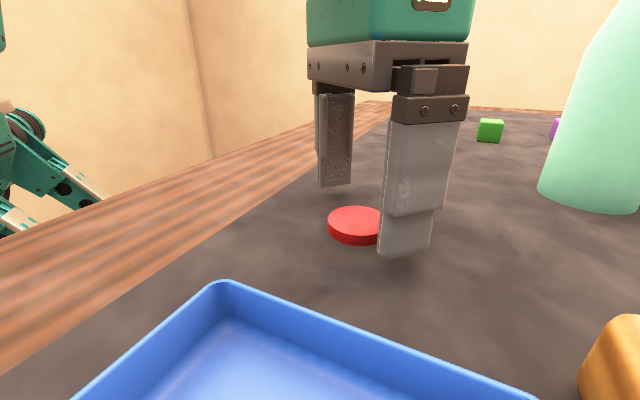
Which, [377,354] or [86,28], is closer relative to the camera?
[377,354]

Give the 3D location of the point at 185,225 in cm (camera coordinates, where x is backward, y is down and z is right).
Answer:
(-22.2, 2.0, -10.3)

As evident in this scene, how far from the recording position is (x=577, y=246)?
0.19m

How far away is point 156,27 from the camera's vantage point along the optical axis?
5.314 ft

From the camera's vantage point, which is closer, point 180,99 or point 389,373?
point 389,373

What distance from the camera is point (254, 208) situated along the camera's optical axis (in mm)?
234

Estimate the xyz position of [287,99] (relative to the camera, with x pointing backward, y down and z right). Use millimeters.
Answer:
(-1715, -596, -193)

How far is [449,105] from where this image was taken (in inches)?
4.76

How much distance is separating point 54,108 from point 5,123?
108.5 cm

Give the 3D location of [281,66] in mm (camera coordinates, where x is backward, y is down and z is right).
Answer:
(-1649, -761, -219)

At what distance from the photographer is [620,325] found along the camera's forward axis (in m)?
0.09

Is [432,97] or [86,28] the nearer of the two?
[432,97]

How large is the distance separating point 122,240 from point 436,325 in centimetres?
20.7

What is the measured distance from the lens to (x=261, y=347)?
11.8 centimetres

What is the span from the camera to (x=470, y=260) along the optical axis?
6.83 inches

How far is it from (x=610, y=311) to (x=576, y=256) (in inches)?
1.83

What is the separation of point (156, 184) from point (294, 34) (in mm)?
1522

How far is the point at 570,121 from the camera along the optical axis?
22.9 centimetres

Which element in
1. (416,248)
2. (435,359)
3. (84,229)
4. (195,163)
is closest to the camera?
(435,359)

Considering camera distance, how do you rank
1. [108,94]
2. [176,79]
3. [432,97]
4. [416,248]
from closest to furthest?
[432,97], [416,248], [108,94], [176,79]

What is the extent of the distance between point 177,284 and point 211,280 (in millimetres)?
17

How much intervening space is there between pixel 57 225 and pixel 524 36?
152.7 centimetres

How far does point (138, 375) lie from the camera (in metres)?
0.09
